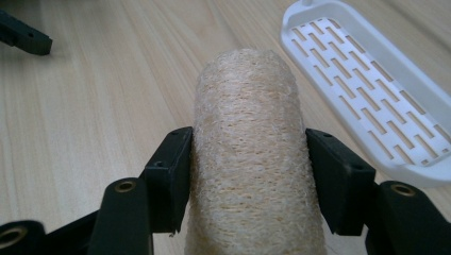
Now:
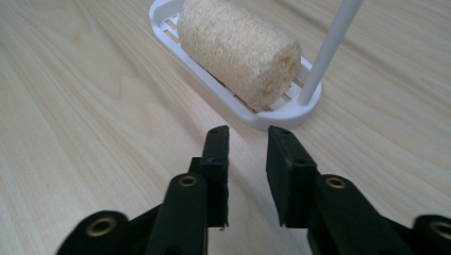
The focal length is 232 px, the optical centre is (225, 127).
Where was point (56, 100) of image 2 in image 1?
[180, 93]
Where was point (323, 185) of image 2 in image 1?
on the gripper
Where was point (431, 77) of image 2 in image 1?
out of view
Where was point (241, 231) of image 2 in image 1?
out of view
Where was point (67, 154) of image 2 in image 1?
hidden
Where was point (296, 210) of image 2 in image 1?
on the gripper
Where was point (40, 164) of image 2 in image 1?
hidden
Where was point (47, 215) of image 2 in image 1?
hidden
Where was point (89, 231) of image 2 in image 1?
on the gripper
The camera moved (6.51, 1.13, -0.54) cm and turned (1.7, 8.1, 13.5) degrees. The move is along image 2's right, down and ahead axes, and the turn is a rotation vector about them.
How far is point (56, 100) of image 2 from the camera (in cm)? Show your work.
Same point in image 1: (180, 93)
Lens distortion: small
Without the rotation = (180, 93) rotated by (-1.7, -8.1, -13.5) degrees = (139, 115)
Disparity in x = 139 - 56 = 83 px
Pixels from centre = 139 - 225 = -86 px
Depth = (focal length * move right - pixels from centre * move ahead) / disparity = (232 * 6.51 - (-86) * (-0.54)) / 83 = (1510.32 - 46.44) / 83 = 1463.88 / 83 = 17.6 cm
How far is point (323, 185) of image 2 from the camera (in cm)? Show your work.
Same point in image 1: it moves with the camera, so can't triangulate
Estimated depth: about 6.8 cm
